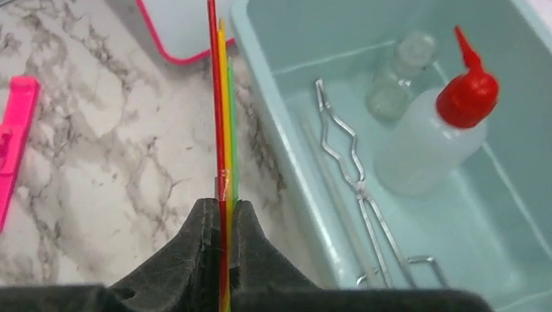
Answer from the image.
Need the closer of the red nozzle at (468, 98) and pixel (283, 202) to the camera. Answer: For the red nozzle at (468, 98) versus pixel (283, 202), closer to the camera is the red nozzle at (468, 98).
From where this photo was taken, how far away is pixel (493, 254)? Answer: Relative to the camera, pixel (493, 254) sits at a depth of 39.9 cm.
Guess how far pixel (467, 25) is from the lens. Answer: Along the camera's viewing axis, pixel (467, 25) is 37.6 cm out.
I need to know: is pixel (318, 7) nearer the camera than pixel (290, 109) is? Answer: yes
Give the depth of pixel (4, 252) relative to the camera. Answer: Pixel (4, 252) lies at roughly 36.7 cm from the camera.
